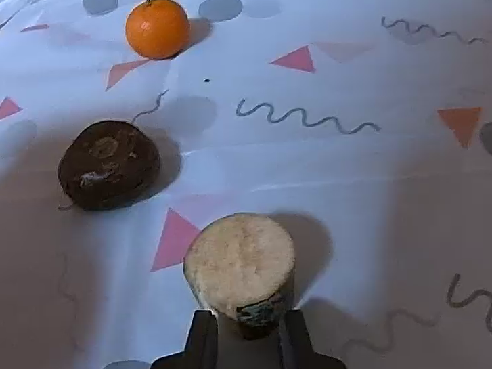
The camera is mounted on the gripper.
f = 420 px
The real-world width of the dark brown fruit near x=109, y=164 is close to 4.1 centimeters.
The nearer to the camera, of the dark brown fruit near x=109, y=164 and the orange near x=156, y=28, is the dark brown fruit.
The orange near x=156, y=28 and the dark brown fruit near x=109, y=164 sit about 10.7 centimeters from each other.
